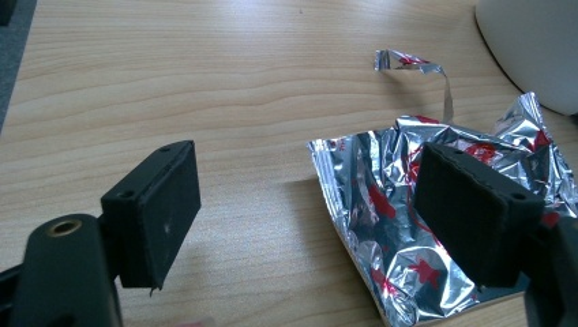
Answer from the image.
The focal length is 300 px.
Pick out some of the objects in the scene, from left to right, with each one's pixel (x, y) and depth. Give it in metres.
1. silver foil wrapper: [368, 179], 0.149 m
2. white round container: [535, 42], 0.232 m

